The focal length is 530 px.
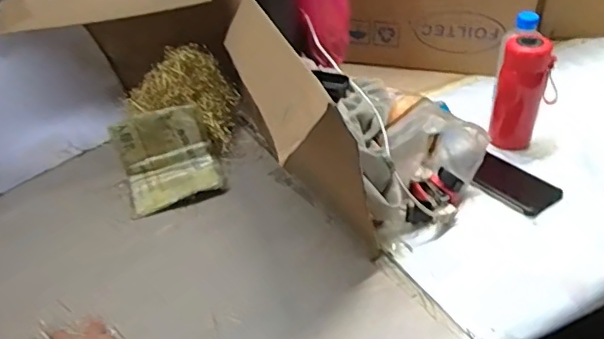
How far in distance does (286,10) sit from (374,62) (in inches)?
11.59

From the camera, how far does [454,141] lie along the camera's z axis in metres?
0.82

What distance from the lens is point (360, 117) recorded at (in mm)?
730

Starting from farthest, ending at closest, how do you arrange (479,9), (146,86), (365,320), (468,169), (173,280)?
1. (479,9)
2. (146,86)
3. (468,169)
4. (173,280)
5. (365,320)

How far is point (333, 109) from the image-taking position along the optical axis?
51.7 cm

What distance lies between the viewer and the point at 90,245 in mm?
753

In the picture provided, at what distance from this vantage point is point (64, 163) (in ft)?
3.05

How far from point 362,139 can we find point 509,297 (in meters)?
0.28

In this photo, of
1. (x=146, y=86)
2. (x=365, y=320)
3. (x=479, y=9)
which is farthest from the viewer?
(x=479, y=9)

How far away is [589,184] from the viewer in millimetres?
784

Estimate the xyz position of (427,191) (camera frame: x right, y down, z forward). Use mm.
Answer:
(185, 32, 771)

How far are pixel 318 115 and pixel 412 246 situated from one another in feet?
0.90

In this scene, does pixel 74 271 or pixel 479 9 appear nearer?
pixel 74 271

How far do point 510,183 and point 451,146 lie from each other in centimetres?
10.5

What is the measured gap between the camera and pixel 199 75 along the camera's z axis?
0.89m

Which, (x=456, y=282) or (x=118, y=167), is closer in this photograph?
(x=456, y=282)

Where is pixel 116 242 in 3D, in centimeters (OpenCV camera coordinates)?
(-26.3, 10.4, 74.7)

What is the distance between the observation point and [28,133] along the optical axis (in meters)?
0.98

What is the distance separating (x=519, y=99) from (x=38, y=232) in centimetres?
77.7

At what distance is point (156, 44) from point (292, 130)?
1.582 ft

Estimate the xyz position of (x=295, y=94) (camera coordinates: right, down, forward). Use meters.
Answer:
(-0.007, -0.081, 0.570)

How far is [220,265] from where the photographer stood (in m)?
0.68

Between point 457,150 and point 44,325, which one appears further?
point 457,150
